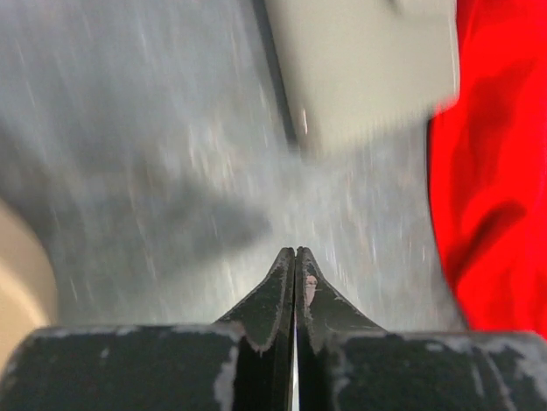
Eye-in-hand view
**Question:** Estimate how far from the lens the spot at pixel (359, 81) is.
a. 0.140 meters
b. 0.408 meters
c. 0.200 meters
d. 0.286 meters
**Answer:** a.

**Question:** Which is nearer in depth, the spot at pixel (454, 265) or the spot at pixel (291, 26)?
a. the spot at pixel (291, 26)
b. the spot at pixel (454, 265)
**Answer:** a.

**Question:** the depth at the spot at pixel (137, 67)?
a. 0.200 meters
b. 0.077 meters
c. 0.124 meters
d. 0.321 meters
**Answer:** c.

